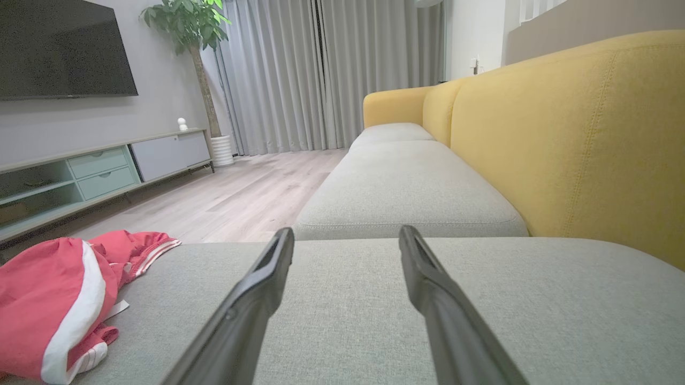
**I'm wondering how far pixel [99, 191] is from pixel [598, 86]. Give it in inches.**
around 99.5 in

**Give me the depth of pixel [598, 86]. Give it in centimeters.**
around 42.7 cm

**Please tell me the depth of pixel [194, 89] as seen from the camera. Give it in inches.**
around 122.7 in

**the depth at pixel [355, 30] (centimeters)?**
around 312.5 cm

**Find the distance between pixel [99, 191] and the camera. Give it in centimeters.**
around 178.6 cm

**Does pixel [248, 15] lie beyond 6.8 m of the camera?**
no

